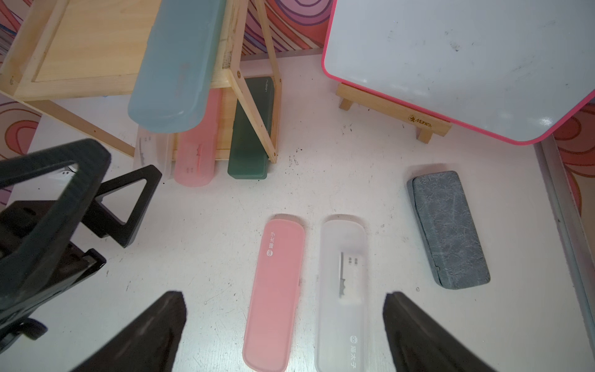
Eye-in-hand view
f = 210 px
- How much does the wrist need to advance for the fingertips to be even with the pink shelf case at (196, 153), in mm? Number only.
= 325
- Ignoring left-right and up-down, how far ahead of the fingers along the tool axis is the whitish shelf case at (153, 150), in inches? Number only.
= 13.7
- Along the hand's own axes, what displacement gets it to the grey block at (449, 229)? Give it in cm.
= right: 24.2, then down: 10.7, then forward: 19.3
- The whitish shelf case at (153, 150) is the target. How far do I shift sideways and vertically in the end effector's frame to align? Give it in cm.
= left: 27.7, then down: 4.3
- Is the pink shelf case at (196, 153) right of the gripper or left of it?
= left
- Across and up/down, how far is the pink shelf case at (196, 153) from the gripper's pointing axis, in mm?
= left: 180, then down: 42
